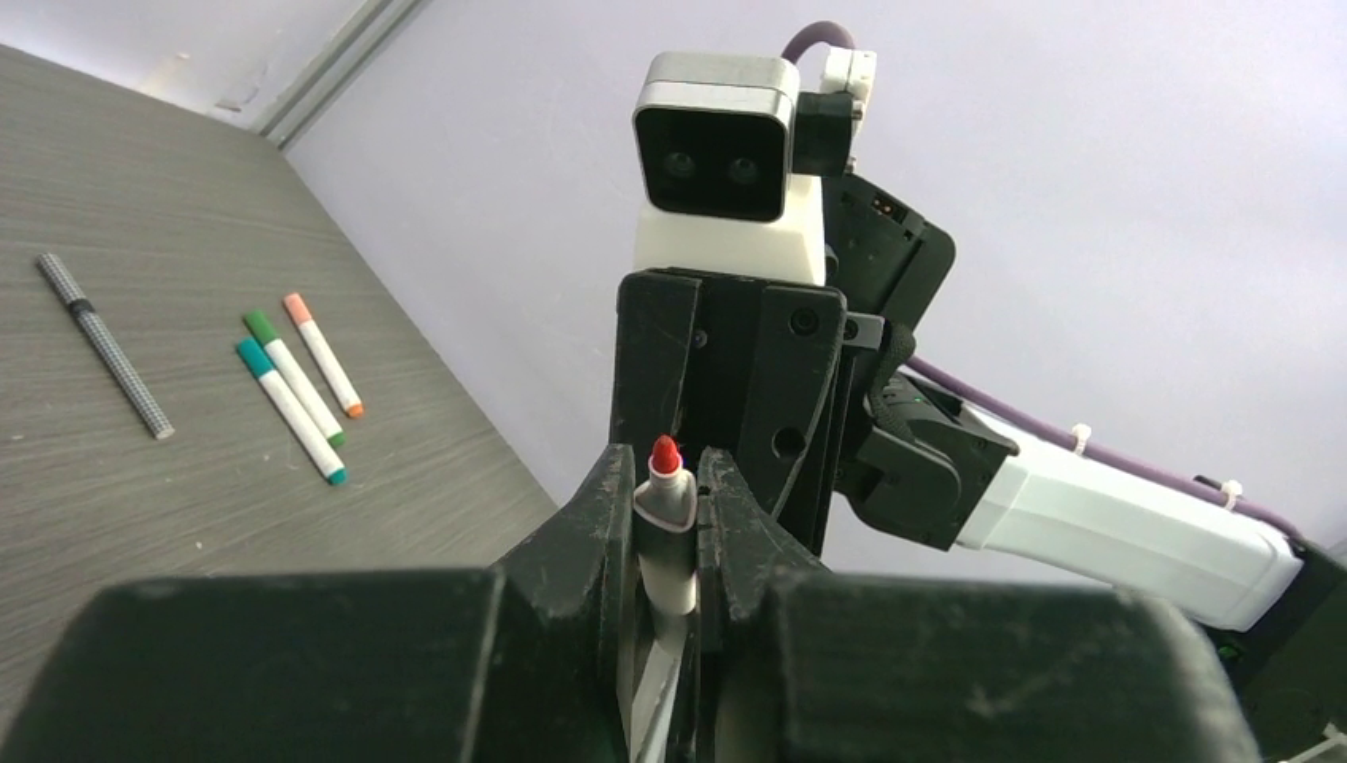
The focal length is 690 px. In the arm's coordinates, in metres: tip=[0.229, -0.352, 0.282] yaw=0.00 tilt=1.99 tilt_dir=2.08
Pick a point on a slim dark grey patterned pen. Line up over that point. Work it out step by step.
Slim dark grey patterned pen: at (48, 263)
Spot straight below the gripper: below the image
Error right in the image: about -0.265 m
Error up in the image: about 0.251 m
Image right, in the arm's axes = (cos(yaw), sin(yaw)) = (cos(0.00), sin(0.00)) = (1.000, 0.000)
Image up, in the arm's axes = (-sin(yaw), cos(yaw)) = (0.000, 1.000)
Move = error right * image right + error up * image up = -0.265 * (1.000, 0.000) + 0.251 * (0.000, 1.000) = (-0.265, 0.251) m
Goal = tip + move = (0.229, -0.352) + (-0.265, 0.251) = (-0.036, -0.101) m
Length of the move = sqrt((-0.265)^2 + 0.251^2) = 0.365 m
Lined up before the move (within 0.02 m)? 0.365 >= 0.02, so no
